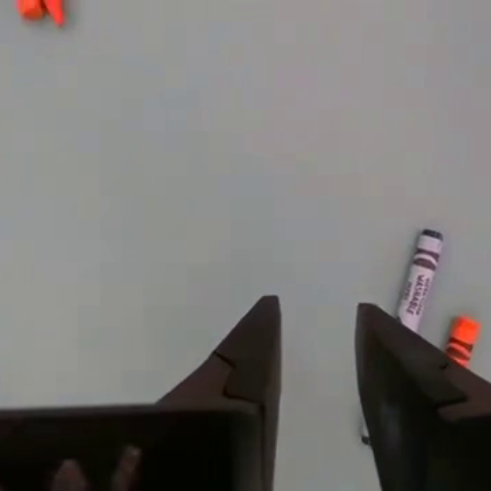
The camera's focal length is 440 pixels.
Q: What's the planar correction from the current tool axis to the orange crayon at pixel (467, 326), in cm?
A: right by 5.3, down by 2.2
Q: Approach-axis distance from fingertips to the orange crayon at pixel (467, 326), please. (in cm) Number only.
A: 3.5
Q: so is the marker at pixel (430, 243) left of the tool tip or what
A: no
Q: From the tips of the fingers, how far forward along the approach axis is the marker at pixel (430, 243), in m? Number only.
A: 0.042
